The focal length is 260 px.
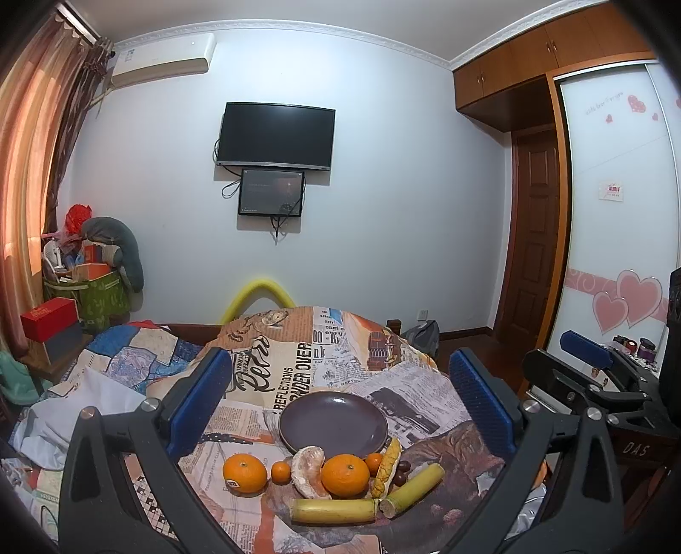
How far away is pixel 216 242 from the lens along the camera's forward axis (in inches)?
61.21

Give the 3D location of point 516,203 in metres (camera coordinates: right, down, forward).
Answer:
(1.629, -0.667, 1.972)

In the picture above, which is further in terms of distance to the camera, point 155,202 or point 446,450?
point 155,202

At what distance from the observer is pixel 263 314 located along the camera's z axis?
0.95 meters

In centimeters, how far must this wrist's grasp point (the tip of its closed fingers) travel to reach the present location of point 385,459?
28.6

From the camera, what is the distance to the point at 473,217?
204.6 centimetres

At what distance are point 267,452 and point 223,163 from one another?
156.0cm

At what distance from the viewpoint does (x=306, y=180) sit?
5.337 ft

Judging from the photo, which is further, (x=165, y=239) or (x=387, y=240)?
(x=387, y=240)

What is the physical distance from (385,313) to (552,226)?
159.6 cm

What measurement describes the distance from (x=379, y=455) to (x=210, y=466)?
0.26 metres

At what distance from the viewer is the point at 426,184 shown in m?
1.86

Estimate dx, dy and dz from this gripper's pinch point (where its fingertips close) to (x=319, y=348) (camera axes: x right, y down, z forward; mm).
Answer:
(-68, 189, 646)

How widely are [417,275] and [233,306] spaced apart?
4.528 ft

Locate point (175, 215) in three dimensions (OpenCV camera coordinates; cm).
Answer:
(-108.1, -38.9, 143.7)

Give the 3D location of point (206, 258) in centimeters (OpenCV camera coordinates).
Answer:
(-88.0, -11.1, 155.3)

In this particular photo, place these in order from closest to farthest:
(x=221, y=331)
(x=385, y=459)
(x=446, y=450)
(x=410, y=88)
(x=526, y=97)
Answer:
(x=385, y=459), (x=446, y=450), (x=221, y=331), (x=526, y=97), (x=410, y=88)

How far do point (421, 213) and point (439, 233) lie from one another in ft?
0.79

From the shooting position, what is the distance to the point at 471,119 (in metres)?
1.85

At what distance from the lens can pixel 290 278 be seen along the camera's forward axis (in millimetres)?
1737

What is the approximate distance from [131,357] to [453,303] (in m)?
2.32

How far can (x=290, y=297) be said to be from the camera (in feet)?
5.78

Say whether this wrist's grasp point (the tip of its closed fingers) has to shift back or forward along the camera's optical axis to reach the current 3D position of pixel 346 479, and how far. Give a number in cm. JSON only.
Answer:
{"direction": "forward", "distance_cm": 13.6}

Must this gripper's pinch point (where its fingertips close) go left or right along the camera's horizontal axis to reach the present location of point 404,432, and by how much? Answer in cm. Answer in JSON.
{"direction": "right", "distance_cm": 11.8}

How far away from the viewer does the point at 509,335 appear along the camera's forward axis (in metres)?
2.04

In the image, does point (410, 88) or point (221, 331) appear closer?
point (221, 331)

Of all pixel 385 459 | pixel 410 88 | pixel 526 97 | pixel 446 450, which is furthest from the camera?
pixel 410 88
